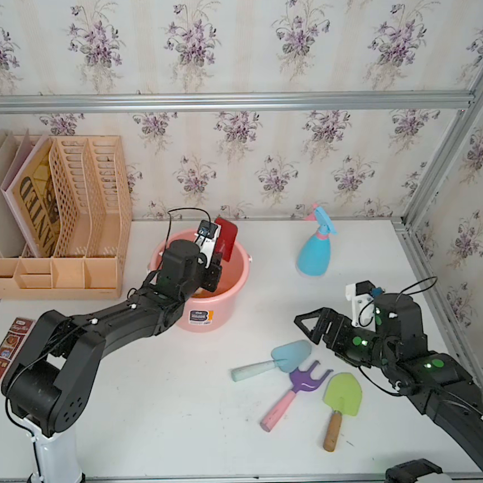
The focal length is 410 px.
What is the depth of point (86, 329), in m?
0.537
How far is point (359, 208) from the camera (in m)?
1.255
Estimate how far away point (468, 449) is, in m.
0.508
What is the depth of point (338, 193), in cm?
121.2
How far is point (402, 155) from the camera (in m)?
1.108
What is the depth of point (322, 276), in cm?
110.0
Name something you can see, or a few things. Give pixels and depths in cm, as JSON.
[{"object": "green shovel wooden handle", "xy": [342, 392], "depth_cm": 88.9}, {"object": "blue pink spray bottle", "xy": [314, 260], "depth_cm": 110.0}, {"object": "purple rake pink handle", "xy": [299, 380], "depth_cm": 91.0}, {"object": "pink yellow magazine", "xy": [29, 188], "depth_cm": 94.3}]
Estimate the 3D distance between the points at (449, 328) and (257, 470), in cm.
61.0
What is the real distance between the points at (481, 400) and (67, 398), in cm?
52.0
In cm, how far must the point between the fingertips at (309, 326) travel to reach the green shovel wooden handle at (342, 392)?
19.7
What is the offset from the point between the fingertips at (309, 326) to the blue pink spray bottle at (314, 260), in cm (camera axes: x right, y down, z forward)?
8.8, -13.0, 28.9
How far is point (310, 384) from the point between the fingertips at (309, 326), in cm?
16.1
